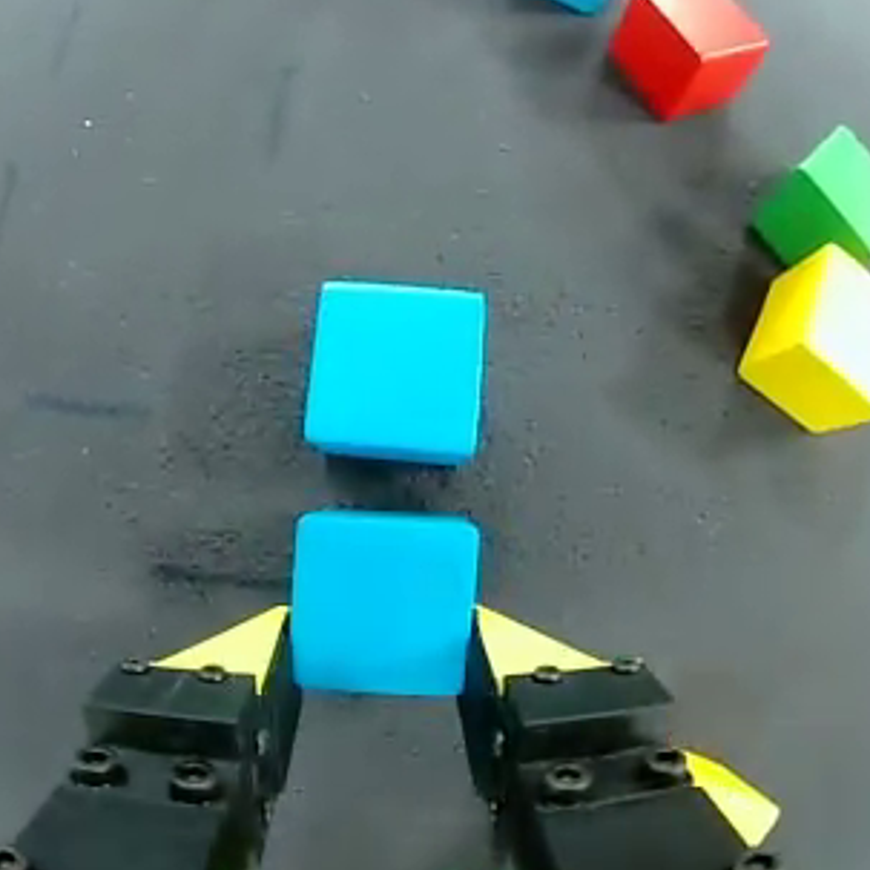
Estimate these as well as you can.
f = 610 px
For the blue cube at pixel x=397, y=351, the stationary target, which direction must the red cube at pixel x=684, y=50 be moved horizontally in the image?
left
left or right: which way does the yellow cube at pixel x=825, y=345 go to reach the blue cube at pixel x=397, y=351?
left
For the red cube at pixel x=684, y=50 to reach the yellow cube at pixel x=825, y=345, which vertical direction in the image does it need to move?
down
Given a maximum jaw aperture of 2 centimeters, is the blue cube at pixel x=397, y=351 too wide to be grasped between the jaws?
yes
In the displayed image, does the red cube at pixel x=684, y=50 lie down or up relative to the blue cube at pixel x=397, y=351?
up
